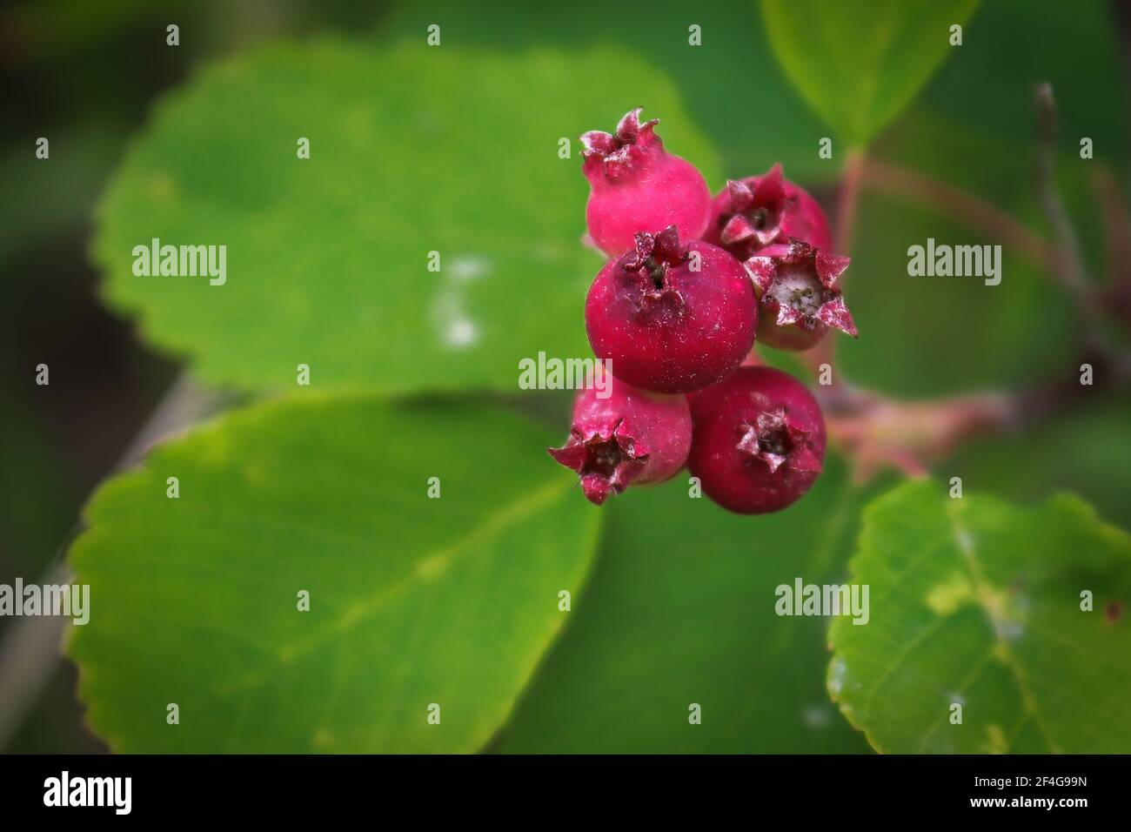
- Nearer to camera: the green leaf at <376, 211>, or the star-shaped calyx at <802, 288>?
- The star-shaped calyx.
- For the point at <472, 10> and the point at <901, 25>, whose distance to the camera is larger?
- The point at <472, 10>.
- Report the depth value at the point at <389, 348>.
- 106 mm.
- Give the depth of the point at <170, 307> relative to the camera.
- 113 mm.
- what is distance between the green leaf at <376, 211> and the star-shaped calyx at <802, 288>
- 42 mm.
